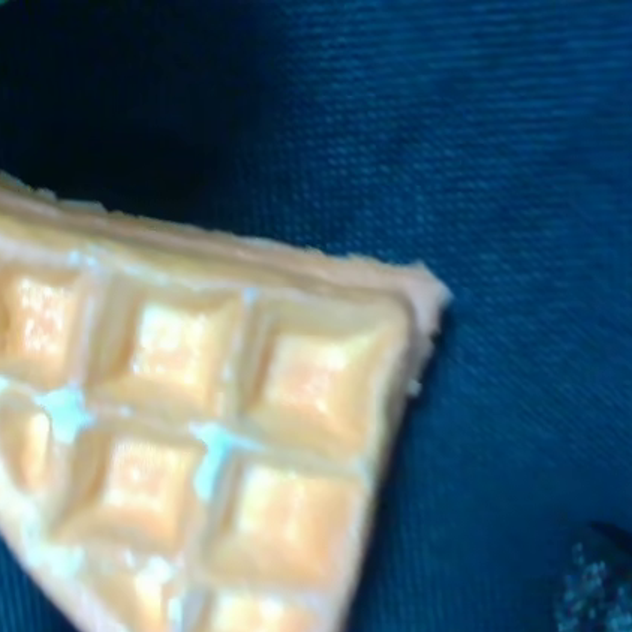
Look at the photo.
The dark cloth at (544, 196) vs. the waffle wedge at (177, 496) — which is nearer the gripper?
The waffle wedge

